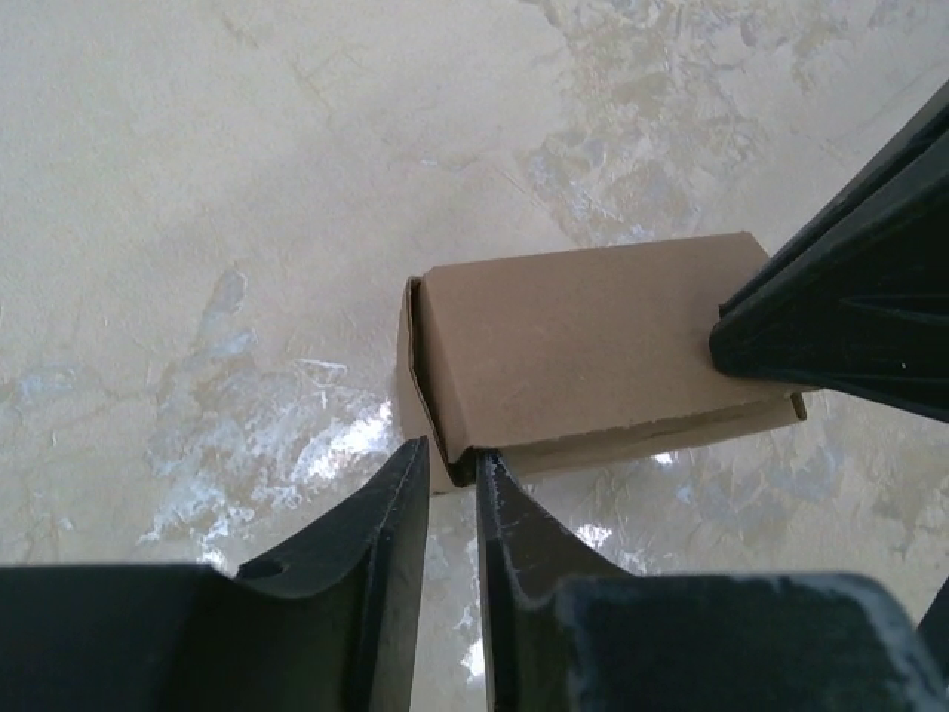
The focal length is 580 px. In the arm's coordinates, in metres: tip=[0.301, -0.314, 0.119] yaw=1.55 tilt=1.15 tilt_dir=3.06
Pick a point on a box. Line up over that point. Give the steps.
Box: pixel (558, 359)
Going straight down, the gripper lands at: (428, 489)
Offset right in the image ≈ 0.027 m
Offset up in the image ≈ 0.024 m
Image right, in the arm's axes = (cos(yaw), sin(yaw)) = (cos(1.55), sin(1.55)) = (0.021, 1.000)
Image up, in the arm's axes = (-sin(yaw), cos(yaw)) = (-1.000, 0.021)
Move = offset right × image right + offset up × image up = 0.027 × (0.021, 1.000) + 0.024 × (-1.000, 0.021) = (-0.023, 0.028) m
Goal = tip + move = (0.301, -0.314) + (-0.023, 0.028) = (0.278, -0.286) m
Distance to move = √((-0.023)² + 0.028²) = 0.036 m
Lined up before the move (within 0.02 m)? 0.036 ≥ 0.02, so no
